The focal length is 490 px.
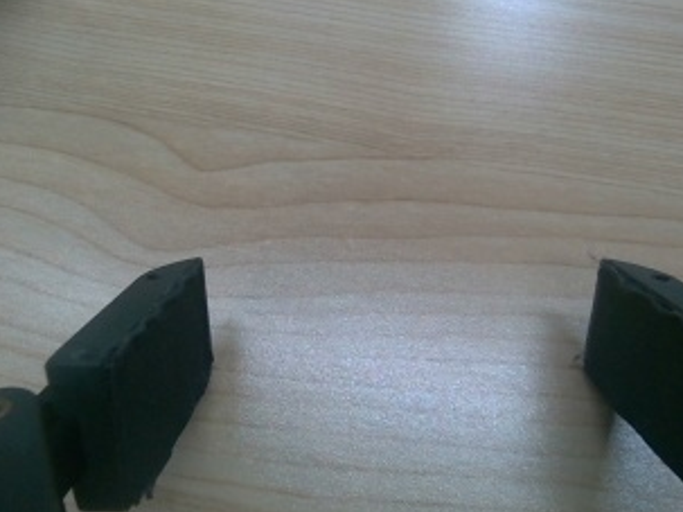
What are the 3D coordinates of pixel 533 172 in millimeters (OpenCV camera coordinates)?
(50, -22, 126)

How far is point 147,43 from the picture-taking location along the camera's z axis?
15.3 cm

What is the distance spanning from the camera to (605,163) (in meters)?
0.127

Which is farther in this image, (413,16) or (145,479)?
(413,16)

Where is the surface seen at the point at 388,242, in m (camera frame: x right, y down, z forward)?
(0.011, -0.003, 0.117)

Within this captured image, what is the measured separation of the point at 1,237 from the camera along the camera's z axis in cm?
12.0

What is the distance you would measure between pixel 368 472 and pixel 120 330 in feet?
0.179

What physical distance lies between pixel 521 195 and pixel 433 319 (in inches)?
1.65

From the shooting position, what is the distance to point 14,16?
0.530ft

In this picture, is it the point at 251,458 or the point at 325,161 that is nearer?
the point at 251,458

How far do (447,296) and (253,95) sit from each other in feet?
0.264

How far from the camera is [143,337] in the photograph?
6.7 centimetres

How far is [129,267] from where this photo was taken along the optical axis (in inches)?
4.54

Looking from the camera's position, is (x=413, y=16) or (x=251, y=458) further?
(x=413, y=16)

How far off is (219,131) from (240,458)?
8.5 centimetres

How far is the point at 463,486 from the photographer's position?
92 millimetres

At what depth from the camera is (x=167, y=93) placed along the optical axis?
143 millimetres

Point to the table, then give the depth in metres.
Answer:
(352, 159), 0.130 metres
